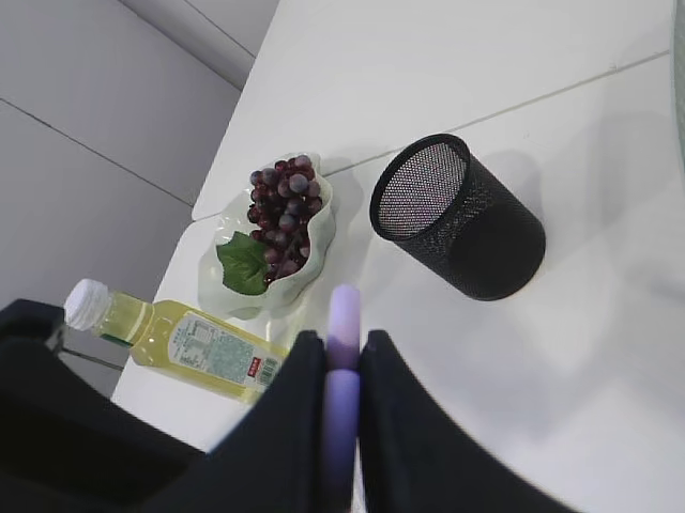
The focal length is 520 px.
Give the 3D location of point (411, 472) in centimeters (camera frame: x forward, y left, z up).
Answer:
(6.7, -0.8, -3.0)

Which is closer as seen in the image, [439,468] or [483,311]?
[439,468]

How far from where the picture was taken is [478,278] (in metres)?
0.367

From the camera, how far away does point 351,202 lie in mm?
583

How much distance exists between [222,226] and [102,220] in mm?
607

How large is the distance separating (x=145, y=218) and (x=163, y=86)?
346mm

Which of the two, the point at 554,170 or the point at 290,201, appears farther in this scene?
the point at 290,201

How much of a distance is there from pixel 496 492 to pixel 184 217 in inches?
51.08

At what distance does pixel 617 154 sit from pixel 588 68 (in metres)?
0.096

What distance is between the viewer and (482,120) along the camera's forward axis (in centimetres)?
49.3

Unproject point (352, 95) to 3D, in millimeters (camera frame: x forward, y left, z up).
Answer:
(701, -10, 188)

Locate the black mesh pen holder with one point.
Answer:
[460,220]

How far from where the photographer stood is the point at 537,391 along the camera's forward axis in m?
0.335

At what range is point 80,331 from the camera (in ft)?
3.555

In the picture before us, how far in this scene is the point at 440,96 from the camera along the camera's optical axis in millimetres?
557

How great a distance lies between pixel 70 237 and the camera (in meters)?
1.100

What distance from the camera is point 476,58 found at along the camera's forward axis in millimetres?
543

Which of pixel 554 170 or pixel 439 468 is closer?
pixel 439 468
